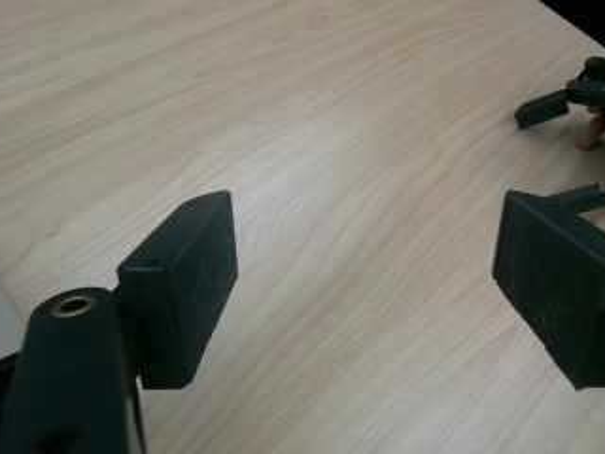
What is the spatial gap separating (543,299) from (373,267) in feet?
0.608

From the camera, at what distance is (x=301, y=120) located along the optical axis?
323 millimetres

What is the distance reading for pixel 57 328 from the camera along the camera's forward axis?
6.8cm

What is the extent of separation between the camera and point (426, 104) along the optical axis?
0.346 m

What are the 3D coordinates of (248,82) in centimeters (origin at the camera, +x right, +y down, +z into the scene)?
(-4.3, -11.7, 33.7)

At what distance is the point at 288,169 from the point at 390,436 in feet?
0.608

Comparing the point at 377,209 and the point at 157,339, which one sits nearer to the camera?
the point at 157,339

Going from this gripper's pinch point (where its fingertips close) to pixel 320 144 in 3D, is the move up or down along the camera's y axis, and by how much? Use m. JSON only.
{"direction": "up", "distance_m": 0.065}

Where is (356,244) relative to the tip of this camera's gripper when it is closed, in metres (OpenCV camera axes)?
(0.017, 0.010, 0.166)

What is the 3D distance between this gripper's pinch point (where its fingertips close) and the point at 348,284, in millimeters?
157

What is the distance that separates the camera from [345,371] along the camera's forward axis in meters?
0.238

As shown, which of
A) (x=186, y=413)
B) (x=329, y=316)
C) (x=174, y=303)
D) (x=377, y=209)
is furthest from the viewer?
(x=377, y=209)

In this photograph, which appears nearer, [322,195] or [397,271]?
[397,271]

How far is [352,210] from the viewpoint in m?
0.289

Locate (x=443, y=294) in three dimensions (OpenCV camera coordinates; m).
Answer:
(0.094, 0.045, 0.265)

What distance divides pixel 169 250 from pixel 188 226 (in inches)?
0.42

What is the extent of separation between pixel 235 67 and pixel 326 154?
0.111 metres

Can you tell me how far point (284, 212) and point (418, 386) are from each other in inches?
5.50

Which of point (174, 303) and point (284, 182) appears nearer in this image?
point (174, 303)

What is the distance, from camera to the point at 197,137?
0.306m

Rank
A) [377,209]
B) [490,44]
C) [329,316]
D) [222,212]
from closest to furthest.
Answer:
1. [222,212]
2. [329,316]
3. [377,209]
4. [490,44]

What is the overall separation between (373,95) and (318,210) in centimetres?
12.5

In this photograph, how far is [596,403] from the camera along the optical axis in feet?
0.785

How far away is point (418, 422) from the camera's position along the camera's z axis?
0.746 ft

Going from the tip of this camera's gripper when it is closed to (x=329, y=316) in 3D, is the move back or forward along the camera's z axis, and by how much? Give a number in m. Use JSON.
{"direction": "forward", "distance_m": 0.142}

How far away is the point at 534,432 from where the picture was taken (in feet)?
0.751

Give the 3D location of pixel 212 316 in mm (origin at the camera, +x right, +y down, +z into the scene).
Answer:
(-20, 20, 95)
